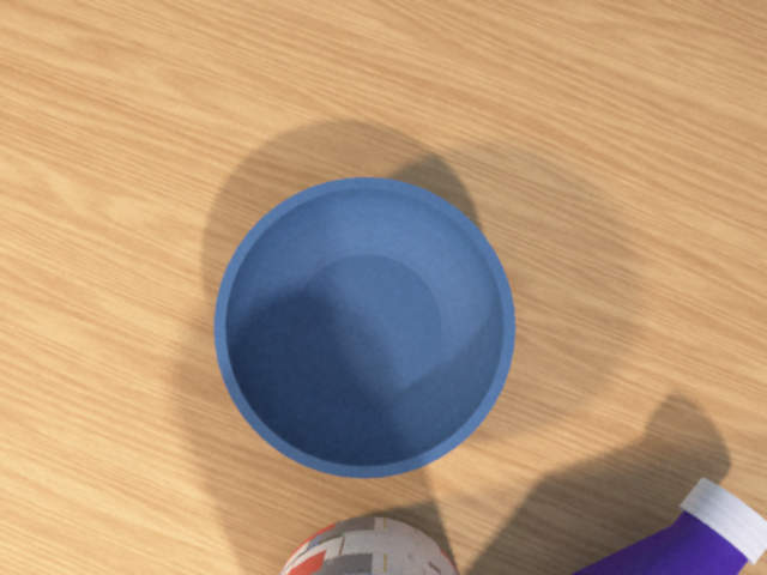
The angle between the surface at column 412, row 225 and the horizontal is 44°.
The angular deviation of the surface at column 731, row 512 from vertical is 67°.
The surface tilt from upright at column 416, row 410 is 59°.
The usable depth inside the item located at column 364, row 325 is 27 mm.
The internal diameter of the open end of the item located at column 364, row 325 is 98 mm.
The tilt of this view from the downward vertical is 6°.
